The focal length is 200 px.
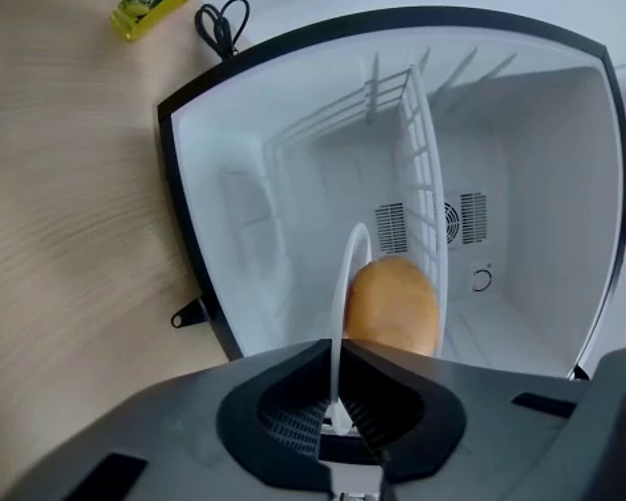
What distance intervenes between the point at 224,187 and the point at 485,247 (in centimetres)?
39.3

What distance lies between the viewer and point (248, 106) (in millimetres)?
136

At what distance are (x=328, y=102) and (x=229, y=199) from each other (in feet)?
0.452

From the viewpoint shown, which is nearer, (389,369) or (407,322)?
(389,369)

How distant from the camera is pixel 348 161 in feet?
0.963

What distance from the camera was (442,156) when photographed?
0.245 metres

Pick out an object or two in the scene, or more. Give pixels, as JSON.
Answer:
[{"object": "fridge", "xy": [523, 169]}]

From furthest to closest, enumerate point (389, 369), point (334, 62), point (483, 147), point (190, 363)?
point (483, 147) → point (190, 363) → point (334, 62) → point (389, 369)

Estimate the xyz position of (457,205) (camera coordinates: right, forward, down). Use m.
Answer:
(0.226, 0.261, -0.070)

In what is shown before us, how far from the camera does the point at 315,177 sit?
1.034 feet

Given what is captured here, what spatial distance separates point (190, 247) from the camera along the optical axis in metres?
0.167

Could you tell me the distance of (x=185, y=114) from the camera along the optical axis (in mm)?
130

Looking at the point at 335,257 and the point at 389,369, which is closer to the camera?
the point at 389,369

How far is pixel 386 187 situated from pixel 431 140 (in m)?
0.168

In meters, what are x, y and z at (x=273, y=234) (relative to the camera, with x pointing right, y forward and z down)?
(-0.057, 0.284, -0.024)

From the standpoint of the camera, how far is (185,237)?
0.166 metres

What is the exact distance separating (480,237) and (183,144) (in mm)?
413

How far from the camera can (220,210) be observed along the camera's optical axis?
18.3 centimetres
